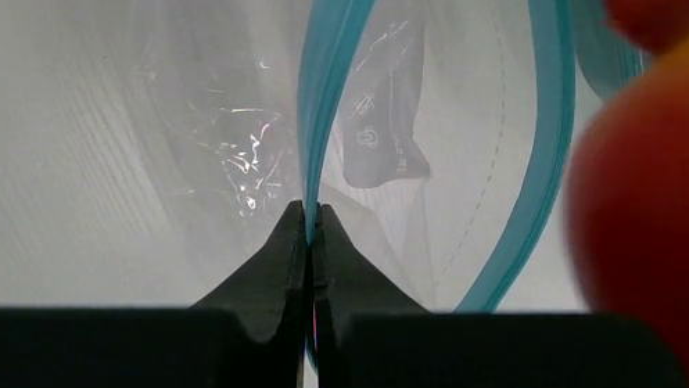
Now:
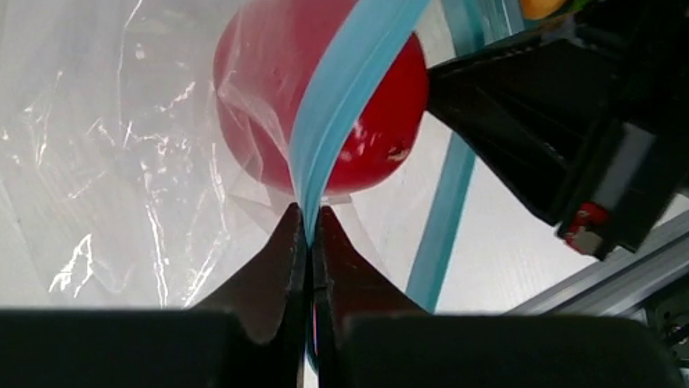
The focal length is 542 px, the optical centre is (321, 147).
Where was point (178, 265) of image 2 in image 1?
hidden
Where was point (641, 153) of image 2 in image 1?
moved
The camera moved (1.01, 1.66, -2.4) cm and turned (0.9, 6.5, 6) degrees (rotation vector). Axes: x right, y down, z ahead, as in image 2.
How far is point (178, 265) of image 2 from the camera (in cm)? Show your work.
Match in image 1: hidden, so can't triangulate
Depth ≈ 29.7 cm
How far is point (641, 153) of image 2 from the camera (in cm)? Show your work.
Match in image 1: it moved, so can't triangulate
Depth ≈ 13.9 cm
